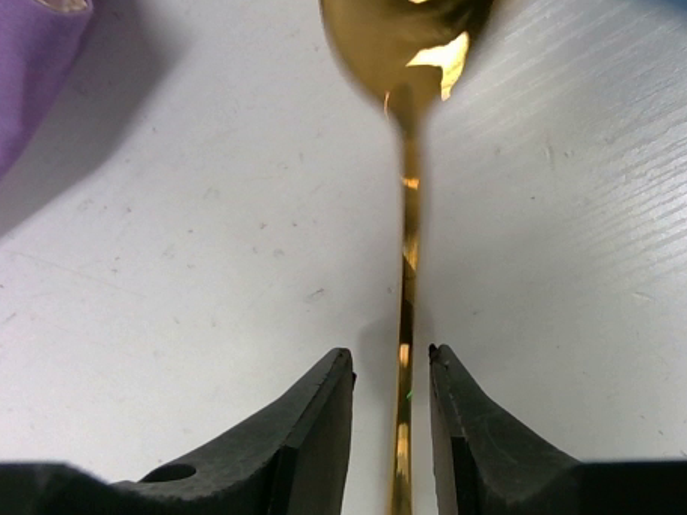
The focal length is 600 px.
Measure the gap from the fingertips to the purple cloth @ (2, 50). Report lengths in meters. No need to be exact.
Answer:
0.10
